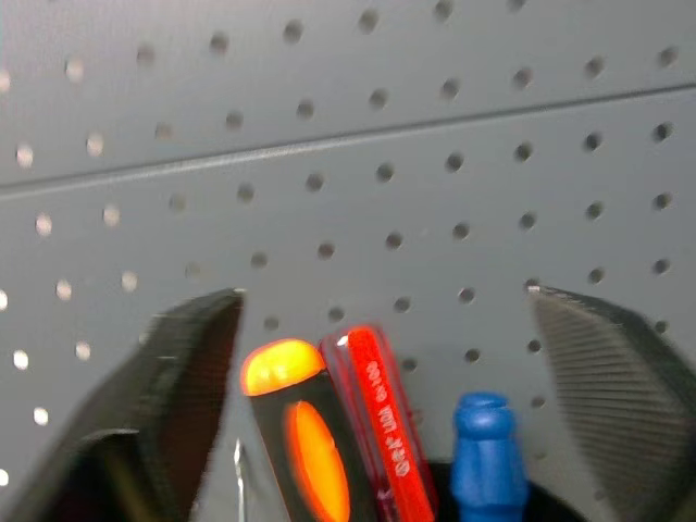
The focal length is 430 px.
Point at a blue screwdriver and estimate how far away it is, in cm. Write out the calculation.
Pixel: (483, 451)
Edge pixels: (452, 457), (522, 457)
Size in the image = 522 - 452 = 70 px
Real size: about 1.9 cm
Distance = focal length * real size / size in the image = 430 * 1.9 / 70 = 11.7 cm
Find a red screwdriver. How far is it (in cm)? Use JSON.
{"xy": [381, 418], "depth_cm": 13.2}
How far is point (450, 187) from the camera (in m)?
0.159
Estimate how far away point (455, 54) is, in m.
0.149
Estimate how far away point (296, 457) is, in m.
0.132
